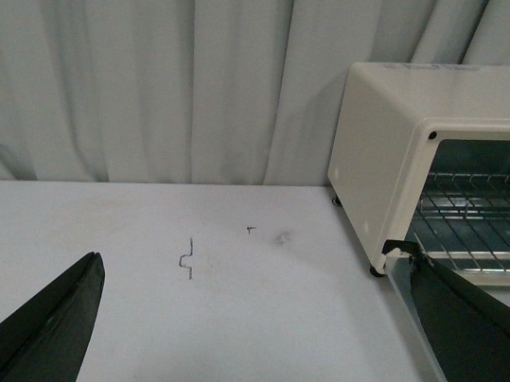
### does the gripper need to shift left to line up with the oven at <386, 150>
no

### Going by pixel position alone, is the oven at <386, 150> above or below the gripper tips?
above

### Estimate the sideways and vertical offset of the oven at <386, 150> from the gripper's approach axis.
17cm right and 10cm down

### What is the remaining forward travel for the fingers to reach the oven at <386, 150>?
approx. 27cm

